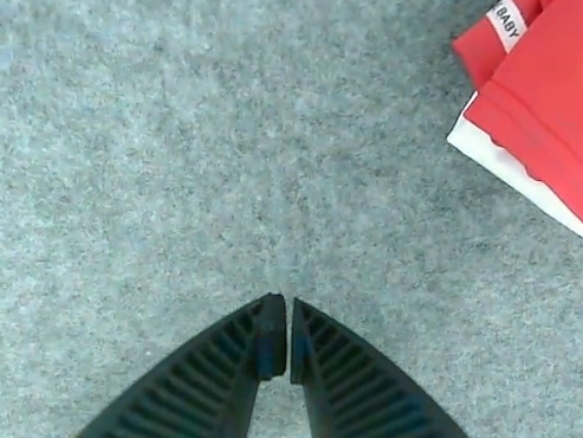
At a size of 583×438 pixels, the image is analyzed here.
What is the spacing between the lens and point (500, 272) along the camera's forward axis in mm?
249

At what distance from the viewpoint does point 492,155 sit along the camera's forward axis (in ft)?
0.728

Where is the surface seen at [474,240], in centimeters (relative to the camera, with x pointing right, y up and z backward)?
(8.6, -1.0, -24.6)

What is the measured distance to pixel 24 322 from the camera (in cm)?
25.9

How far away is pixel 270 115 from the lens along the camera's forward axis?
0.231m

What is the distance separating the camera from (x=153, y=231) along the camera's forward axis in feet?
0.807

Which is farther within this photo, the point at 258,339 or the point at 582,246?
the point at 582,246

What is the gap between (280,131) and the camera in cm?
23.3

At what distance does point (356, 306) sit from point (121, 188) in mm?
120

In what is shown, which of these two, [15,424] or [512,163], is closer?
[512,163]

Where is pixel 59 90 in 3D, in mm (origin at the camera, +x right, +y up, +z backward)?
(-96, 54, -230)

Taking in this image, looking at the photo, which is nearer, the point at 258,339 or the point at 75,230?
the point at 258,339

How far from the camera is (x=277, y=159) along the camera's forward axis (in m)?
0.236

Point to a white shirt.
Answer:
[515,163]

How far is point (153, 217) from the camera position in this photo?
0.801 ft

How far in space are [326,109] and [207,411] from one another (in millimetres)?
161

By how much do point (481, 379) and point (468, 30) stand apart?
16.7 cm

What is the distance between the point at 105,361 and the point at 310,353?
0.181 m
